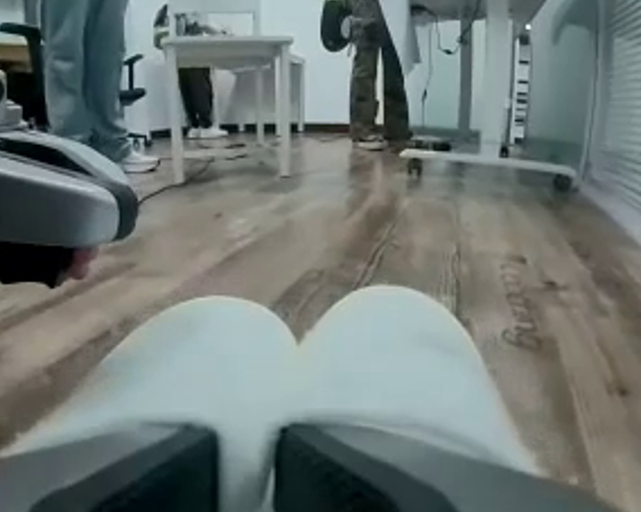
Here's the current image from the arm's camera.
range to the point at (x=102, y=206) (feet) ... 0.4
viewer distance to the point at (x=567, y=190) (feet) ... 3.0
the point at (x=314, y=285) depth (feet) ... 1.3
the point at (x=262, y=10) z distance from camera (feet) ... 9.3
